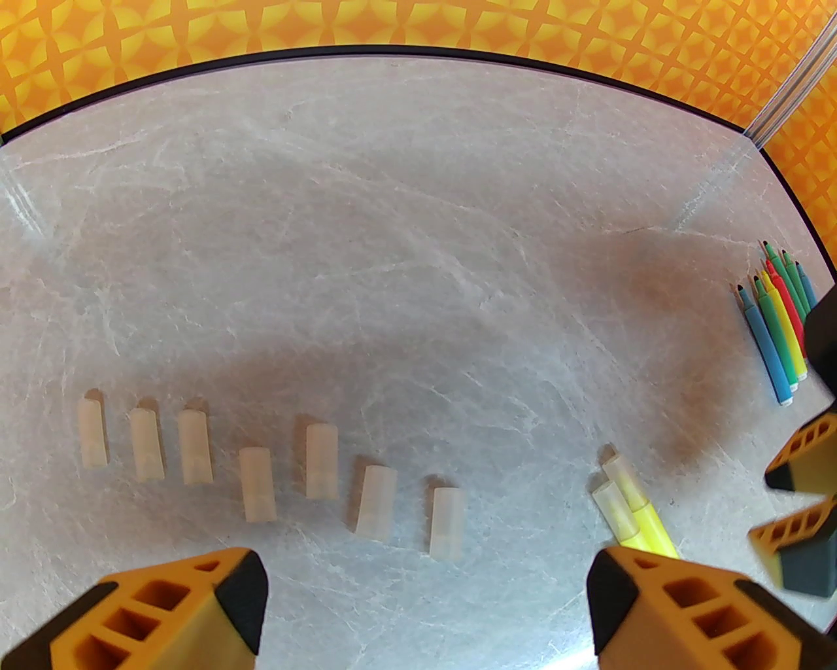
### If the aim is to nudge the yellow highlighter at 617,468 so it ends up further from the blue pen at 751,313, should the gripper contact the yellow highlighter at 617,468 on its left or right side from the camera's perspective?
right

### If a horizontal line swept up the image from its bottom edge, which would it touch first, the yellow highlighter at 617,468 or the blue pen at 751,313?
the yellow highlighter

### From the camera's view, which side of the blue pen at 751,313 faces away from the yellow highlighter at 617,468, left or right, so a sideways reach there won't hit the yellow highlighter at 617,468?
right

